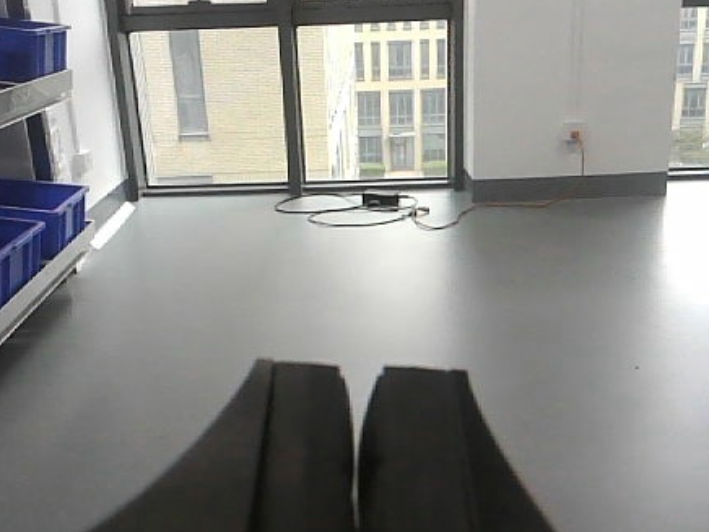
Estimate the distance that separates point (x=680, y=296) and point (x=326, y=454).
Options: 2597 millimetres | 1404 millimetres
2597 millimetres
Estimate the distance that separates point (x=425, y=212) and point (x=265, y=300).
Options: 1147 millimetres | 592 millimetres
1147 millimetres
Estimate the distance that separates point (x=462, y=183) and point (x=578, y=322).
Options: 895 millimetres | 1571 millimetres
1571 millimetres
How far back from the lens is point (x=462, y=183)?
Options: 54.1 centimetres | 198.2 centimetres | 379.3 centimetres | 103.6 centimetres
379.3 centimetres
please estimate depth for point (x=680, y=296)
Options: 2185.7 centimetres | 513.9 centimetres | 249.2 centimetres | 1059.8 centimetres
249.2 centimetres
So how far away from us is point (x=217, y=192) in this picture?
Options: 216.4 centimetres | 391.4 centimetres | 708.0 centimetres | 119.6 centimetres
391.4 centimetres
